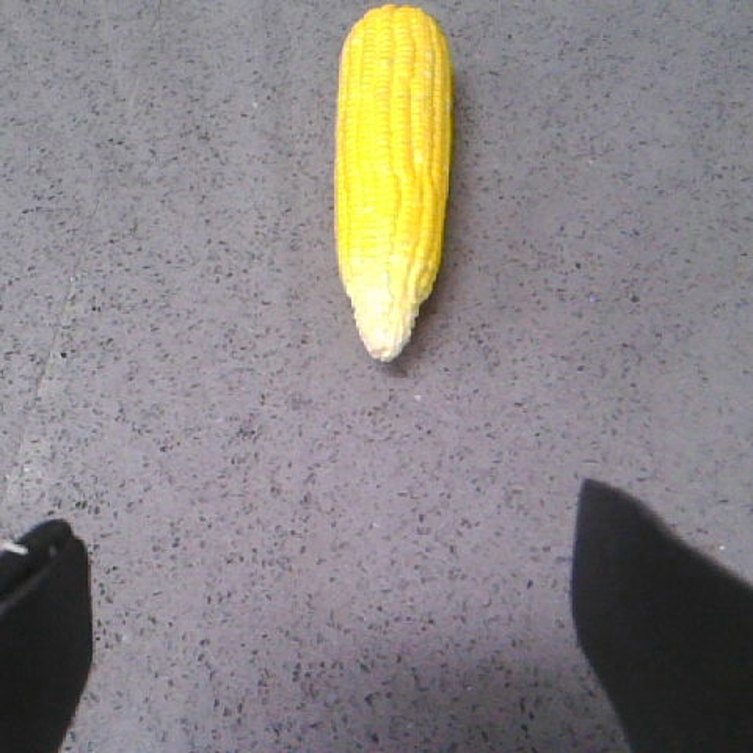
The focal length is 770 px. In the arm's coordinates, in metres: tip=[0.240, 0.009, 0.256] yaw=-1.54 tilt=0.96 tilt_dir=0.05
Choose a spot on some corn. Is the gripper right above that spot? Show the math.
Corn: at (394, 101)
Going straight down, the gripper lands at: (359, 737)
Error right in the picture ≈ 0.025 m
Error up in the picture ≈ 0.232 m
Picture right, in the arm's axes = (cos(yaw), sin(yaw)) = (cos(-1.54), sin(-1.54)) = (0.031, -1.000)
Picture up, in the arm's axes = (-sin(yaw), cos(yaw)) = (1.000, 0.031)
Move = error right * picture right + error up * picture up = 0.025 * (0.031, -1.000) + 0.232 * (1.000, 0.031) = (0.233, -0.018) m
Target = tip + move = (0.240, 0.009) + (0.233, -0.018) = (0.473, -0.009) m
Length of the move = sqrt(0.233^2 + (-0.018)^2) = 0.234 m
Lined up (within 0.02 m)? 0.234 >= 0.02, so no
